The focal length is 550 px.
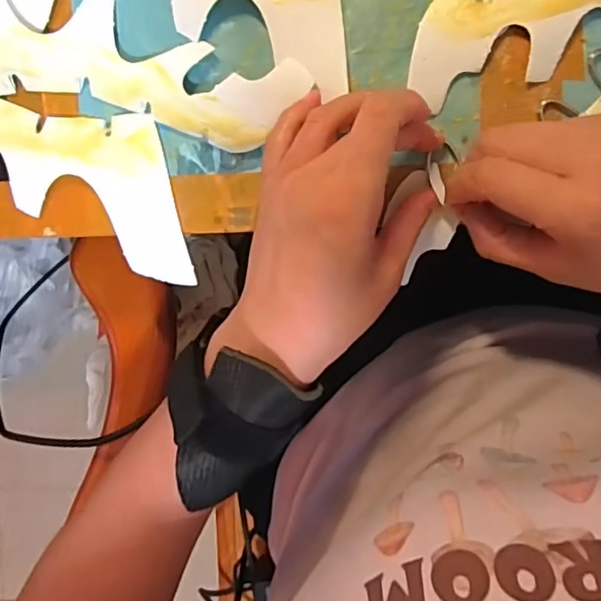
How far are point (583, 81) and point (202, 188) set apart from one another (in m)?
0.210

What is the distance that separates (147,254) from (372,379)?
0.646ft

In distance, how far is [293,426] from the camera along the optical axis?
0.281 m

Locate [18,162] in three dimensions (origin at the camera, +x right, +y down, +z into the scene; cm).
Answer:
(-15.4, -7.8, 29.7)

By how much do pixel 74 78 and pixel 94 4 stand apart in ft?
0.136

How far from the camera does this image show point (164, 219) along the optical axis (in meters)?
0.301

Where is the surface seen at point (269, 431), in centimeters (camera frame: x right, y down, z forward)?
(-1.3, 5.6, 27.3)

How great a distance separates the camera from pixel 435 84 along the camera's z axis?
26.4 cm

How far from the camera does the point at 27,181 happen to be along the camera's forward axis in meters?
0.301

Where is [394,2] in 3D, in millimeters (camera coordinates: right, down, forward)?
(49, -155, 255)

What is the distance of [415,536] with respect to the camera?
22.5 cm

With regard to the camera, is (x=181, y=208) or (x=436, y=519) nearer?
(x=436, y=519)

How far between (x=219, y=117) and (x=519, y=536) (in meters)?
0.221

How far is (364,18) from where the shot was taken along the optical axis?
259mm

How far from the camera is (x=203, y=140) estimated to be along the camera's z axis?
284 millimetres

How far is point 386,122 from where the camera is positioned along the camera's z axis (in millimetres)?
215

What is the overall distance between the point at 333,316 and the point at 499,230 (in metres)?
0.090

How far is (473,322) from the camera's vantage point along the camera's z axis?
405mm

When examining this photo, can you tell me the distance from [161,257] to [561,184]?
210mm

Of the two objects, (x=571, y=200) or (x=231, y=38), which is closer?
(x=571, y=200)
